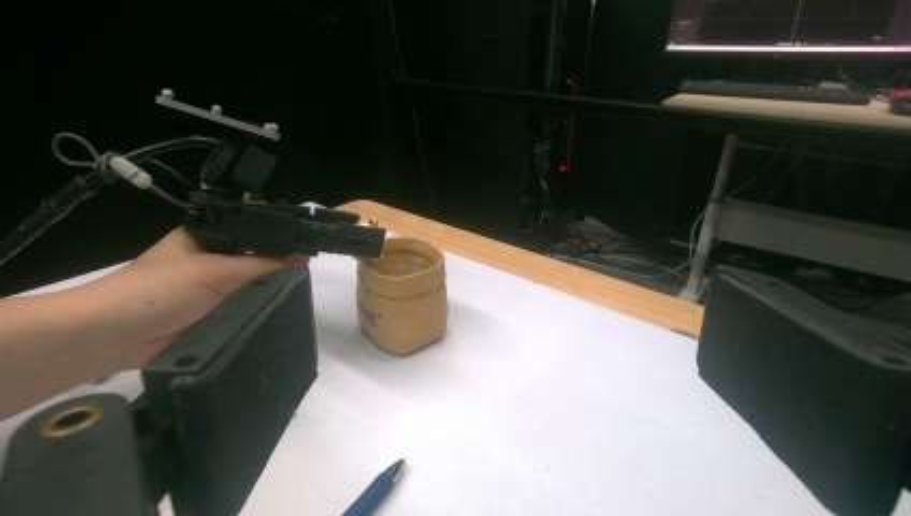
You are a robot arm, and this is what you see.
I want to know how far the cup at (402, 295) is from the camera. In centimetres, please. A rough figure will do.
The depth of the cup at (402, 295) is 37cm.
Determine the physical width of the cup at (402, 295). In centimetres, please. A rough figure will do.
A grasp on the cup at (402, 295) requires a jaw opening of about 7cm.
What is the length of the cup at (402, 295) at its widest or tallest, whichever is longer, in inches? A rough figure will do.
Along its longest axis, the cup at (402, 295) measures 4in.
